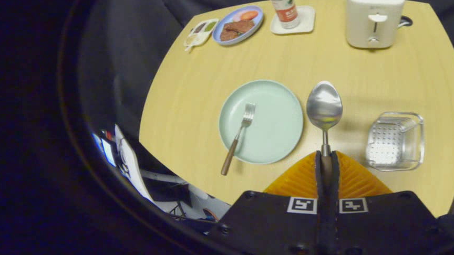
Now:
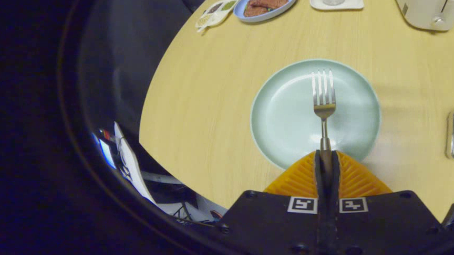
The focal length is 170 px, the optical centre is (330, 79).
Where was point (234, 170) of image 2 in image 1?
[210, 158]
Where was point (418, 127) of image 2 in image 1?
[338, 135]
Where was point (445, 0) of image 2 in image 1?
[374, 21]
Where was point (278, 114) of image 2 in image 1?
[238, 119]
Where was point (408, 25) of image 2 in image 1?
[349, 45]
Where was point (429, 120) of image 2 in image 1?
[350, 130]
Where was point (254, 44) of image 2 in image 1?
[226, 64]
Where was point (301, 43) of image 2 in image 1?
[258, 64]
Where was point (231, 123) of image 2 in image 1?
[209, 124]
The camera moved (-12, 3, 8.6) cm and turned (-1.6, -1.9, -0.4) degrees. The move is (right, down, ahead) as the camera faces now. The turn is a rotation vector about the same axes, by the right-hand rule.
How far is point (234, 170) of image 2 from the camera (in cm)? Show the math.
In image 1: (210, 158)
Lens distortion: too large to triangulate
Estimated depth ≈ 22.5 cm
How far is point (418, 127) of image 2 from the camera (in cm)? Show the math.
In image 1: (338, 135)
Lens distortion: too large to triangulate
Estimated depth ≈ 24.4 cm
